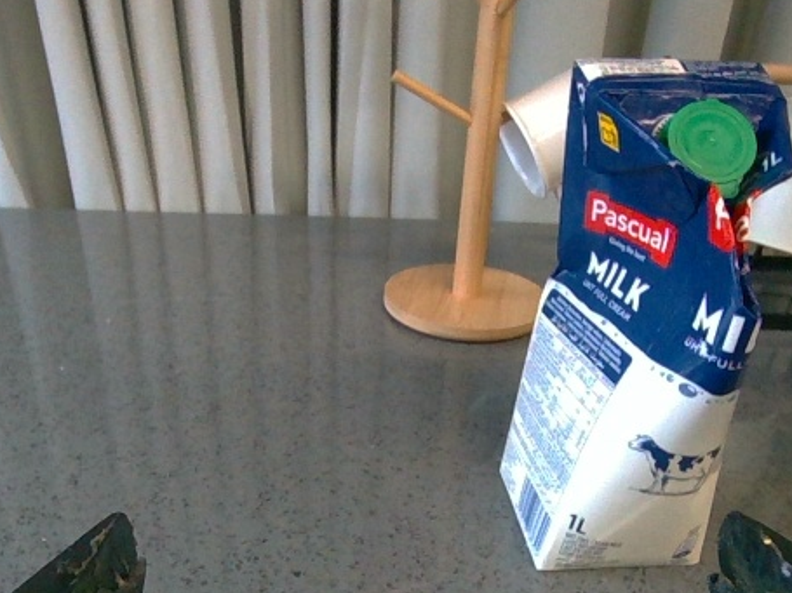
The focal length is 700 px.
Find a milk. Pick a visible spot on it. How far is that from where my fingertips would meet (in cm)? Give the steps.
Where the fingertips would meet: pixel (414, 523), depth: about 10.2 cm
Milk: pixel (641, 315), depth: about 25.4 cm
Forward = object depth - fingertip depth = 25.4 - 10.2 = 15.2 cm
Right of the fingertips: about 9.7 cm
Down from the fingertips: about -4.4 cm
Straight-line distance = sqrt(forward^2 + right^2 + down^2) = sqrt(15.2^2 + 9.7^2 + (-4.4)^2) = 18.6 cm
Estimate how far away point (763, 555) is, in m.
0.087
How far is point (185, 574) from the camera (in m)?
0.294
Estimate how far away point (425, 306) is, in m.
0.515
